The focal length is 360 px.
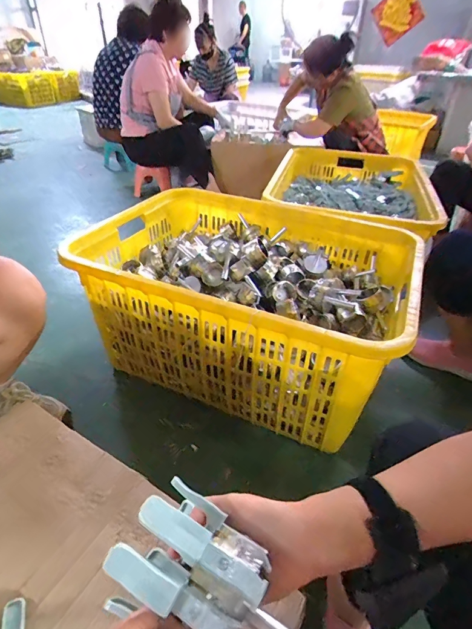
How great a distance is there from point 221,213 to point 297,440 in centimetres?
79.9

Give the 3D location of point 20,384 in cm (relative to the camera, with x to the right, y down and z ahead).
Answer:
(-53.9, 17.6, 91.0)

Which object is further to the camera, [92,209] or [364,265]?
[92,209]

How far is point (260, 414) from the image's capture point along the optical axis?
3.030 feet

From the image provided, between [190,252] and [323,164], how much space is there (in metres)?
1.308

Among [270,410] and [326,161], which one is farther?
[326,161]

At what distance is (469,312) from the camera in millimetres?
1001

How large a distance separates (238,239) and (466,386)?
2.915 ft

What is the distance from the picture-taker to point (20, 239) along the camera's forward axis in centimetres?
200.8

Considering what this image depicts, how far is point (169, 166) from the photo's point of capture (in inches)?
99.11

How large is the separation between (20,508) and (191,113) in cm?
250.9

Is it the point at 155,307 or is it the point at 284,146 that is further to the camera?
the point at 284,146

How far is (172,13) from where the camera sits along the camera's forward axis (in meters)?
1.920

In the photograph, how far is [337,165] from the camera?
1.984m

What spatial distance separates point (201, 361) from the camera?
88.6 cm

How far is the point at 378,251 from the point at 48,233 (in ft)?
5.618

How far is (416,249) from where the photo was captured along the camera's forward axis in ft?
3.187

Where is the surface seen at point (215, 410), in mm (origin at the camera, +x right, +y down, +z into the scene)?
(-57, 265, 1001)

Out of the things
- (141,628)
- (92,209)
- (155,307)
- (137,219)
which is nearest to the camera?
(141,628)

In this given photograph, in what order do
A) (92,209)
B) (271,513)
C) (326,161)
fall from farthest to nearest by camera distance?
(92,209)
(326,161)
(271,513)

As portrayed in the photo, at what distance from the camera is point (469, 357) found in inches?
43.23

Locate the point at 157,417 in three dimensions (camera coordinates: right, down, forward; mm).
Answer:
(-214, 280, 988)

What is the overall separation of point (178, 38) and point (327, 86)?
33.88 inches
